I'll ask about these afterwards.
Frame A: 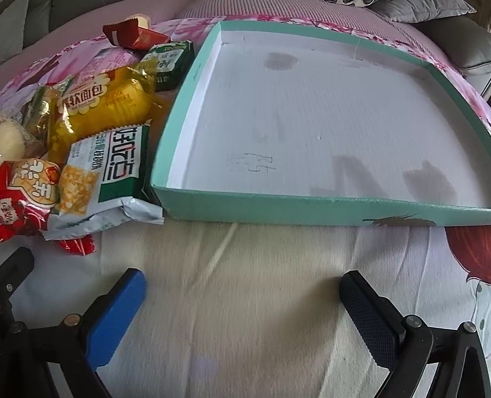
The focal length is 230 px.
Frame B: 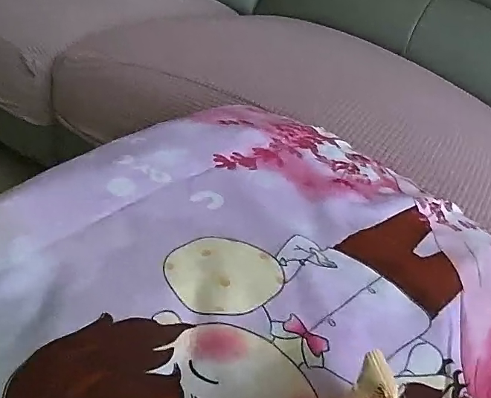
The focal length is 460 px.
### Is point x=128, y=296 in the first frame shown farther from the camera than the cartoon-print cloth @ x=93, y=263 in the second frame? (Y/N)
N

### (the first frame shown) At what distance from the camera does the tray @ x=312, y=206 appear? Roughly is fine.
around 10 centimetres

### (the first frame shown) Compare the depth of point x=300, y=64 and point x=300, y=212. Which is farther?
point x=300, y=64

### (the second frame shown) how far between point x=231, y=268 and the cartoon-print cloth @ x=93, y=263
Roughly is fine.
around 8 centimetres

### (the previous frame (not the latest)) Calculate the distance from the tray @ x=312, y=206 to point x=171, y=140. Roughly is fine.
around 8 centimetres

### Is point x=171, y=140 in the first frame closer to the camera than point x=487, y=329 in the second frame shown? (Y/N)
Y

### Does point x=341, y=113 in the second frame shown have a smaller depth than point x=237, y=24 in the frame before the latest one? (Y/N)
N

